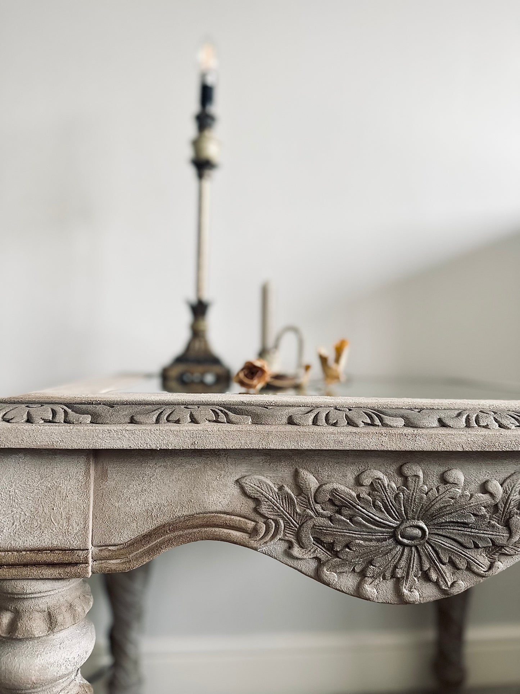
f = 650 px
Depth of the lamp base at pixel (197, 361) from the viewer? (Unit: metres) 0.888 m.
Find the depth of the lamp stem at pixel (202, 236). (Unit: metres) 0.928 m.
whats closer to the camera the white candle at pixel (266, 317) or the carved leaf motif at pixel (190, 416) The carved leaf motif.
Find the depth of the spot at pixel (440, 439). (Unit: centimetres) 56.1 cm.
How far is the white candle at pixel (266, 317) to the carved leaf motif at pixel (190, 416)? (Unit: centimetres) 38.8 cm.
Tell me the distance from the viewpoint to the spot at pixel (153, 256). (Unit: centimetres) 107.0 cm.
